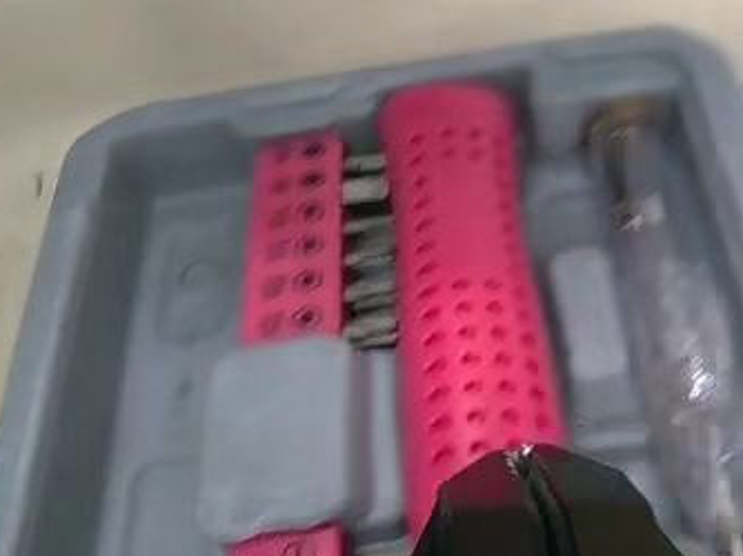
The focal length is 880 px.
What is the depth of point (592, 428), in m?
0.129
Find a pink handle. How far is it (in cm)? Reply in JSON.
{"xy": [466, 303], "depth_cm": 13.1}
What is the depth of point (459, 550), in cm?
7.1
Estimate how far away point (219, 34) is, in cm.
22.7
